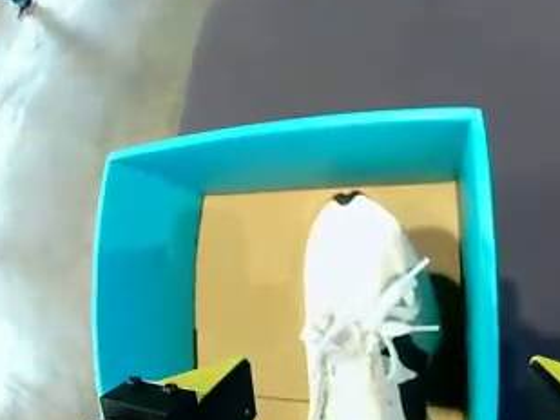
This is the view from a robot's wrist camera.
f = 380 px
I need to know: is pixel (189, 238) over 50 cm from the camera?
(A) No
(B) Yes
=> (A)
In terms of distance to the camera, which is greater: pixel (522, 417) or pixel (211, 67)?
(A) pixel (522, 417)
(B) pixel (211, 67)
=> (B)
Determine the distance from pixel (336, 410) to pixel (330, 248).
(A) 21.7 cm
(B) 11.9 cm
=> (B)
